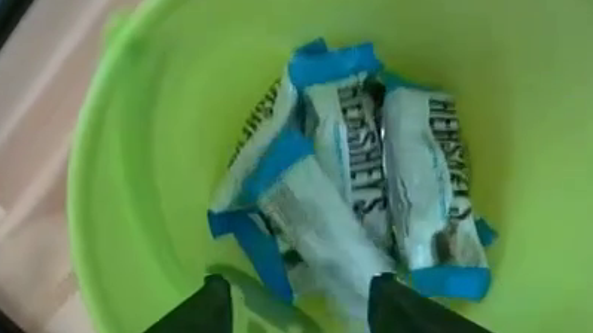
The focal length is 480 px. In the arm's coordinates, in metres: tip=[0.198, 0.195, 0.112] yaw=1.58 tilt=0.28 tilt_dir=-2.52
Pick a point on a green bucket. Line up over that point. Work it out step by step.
Green bucket: at (510, 21)
Where the gripper would land: (318, 240)
Error right in the image ≈ 0.052 m
Error up in the image ≈ 0.067 m
Image right, in the arm's axes = (cos(yaw), sin(yaw)) = (cos(1.58), sin(1.58)) = (-0.009, 1.000)
Image up, in the arm's axes = (-sin(yaw), cos(yaw)) = (-1.000, -0.009)
Move = error right * image right + error up * image up = 0.052 * (-0.009, 1.000) + 0.067 * (-1.000, -0.009) = (-0.067, 0.051) m
Goal = tip + move = (0.198, 0.195) + (-0.067, 0.051) = (0.131, 0.246) m
Length of the move = sqrt((-0.067)^2 + 0.051^2) = 0.084 m
Lined up before moving (within 0.02 m)? 0.084 >= 0.02, so no
